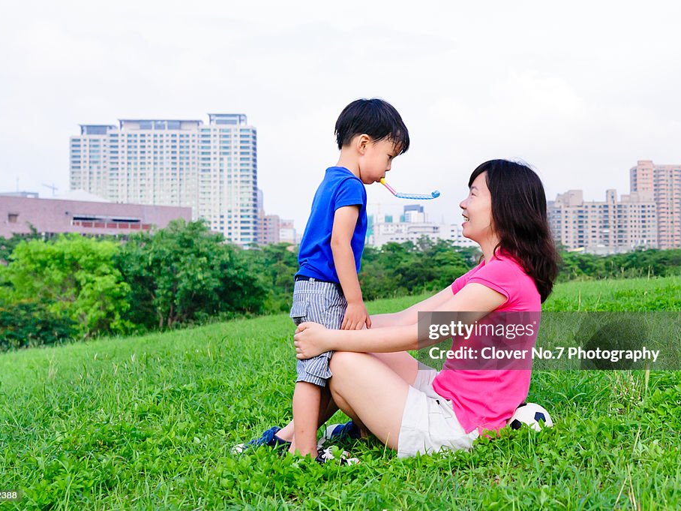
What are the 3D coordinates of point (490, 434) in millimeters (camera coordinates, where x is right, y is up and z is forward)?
(510, -611, 2078)

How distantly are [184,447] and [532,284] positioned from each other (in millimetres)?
1575

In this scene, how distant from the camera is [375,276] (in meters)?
18.5

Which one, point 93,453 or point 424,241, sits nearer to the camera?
point 93,453

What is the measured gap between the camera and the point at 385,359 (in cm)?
234

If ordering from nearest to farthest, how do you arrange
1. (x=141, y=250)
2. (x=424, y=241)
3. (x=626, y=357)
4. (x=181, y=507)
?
(x=181, y=507) → (x=626, y=357) → (x=141, y=250) → (x=424, y=241)

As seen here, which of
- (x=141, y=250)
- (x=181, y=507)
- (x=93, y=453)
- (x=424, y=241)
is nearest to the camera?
(x=181, y=507)

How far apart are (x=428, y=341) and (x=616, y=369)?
4.14 feet

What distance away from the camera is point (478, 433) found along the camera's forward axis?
2084mm

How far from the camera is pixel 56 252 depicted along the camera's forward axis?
17.1 meters

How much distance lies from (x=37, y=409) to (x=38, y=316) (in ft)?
44.0

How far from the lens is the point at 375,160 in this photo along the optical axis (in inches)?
97.0

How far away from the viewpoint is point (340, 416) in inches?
118

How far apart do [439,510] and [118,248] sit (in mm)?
16953

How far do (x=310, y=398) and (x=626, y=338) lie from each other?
6.41ft

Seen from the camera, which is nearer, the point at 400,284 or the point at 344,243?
the point at 344,243

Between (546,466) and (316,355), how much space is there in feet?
2.70

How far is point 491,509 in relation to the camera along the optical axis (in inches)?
66.2

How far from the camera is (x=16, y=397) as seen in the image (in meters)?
4.13

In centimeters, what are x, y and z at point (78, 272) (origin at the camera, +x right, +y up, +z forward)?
(-724, -48, 1689)

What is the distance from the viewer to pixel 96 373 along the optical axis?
4472 mm

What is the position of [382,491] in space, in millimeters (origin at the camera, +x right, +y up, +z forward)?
(126, -717, 1851)

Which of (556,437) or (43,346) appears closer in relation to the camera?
(556,437)
